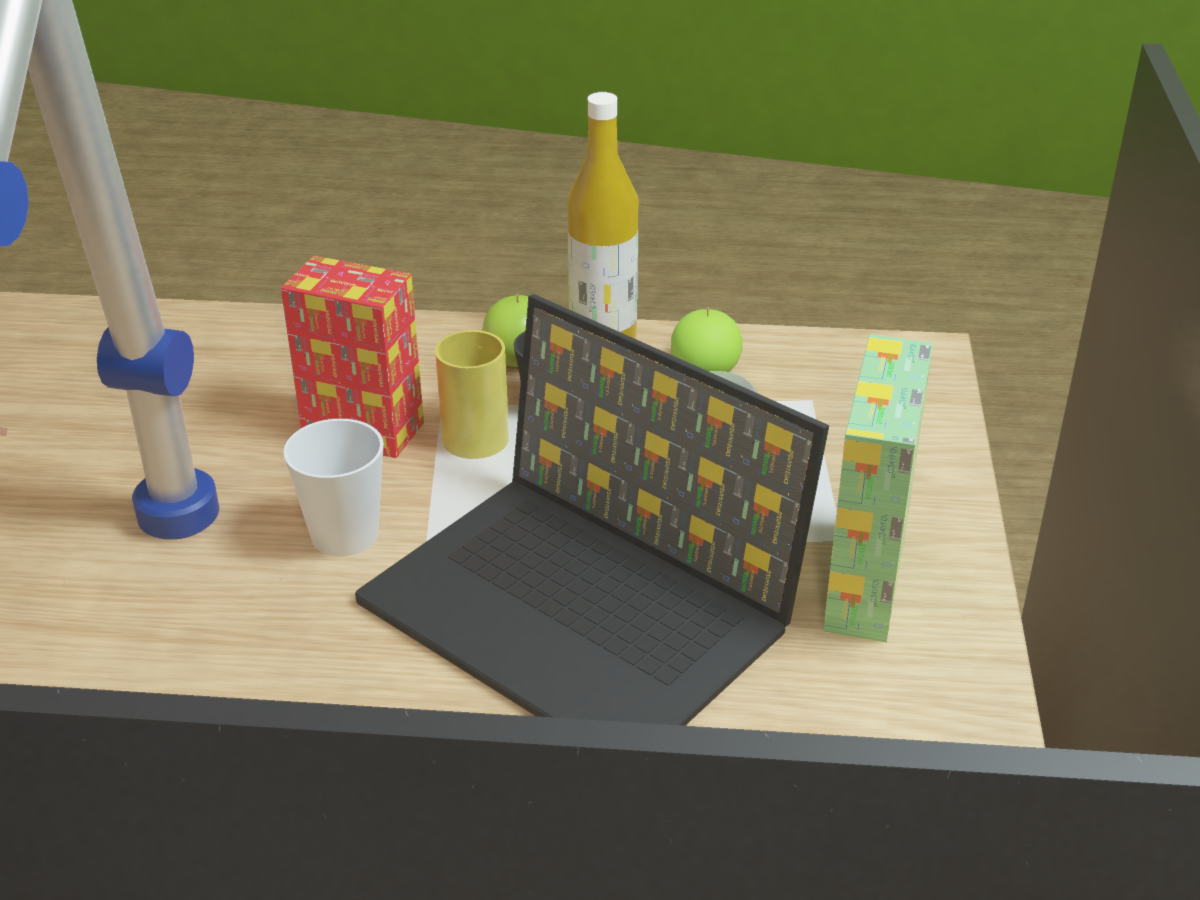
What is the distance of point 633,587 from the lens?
1448 mm

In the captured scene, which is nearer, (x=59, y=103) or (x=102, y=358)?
(x=59, y=103)

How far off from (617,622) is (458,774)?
55.8 centimetres

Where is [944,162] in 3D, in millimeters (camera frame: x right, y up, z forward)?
(862, 719, 3949)

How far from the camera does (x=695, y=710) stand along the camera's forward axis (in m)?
1.33

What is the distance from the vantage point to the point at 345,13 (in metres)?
4.14

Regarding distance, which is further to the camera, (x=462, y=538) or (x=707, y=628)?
(x=462, y=538)

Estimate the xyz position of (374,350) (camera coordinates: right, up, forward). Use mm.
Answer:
(-222, 98, 1553)

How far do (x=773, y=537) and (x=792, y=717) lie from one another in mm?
158

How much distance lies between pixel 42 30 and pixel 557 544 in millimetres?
635

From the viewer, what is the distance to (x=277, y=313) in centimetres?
185.7

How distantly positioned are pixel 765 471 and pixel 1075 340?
7.226 ft

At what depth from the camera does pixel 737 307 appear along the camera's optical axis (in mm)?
3485

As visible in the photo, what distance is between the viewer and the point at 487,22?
405.2cm

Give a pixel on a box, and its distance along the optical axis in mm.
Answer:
[876, 486], 1310 mm

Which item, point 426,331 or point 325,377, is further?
point 426,331

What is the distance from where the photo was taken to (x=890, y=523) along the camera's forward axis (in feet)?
4.36

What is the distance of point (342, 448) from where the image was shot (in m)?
1.52

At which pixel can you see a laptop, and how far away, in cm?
(618, 535), 150.8 cm
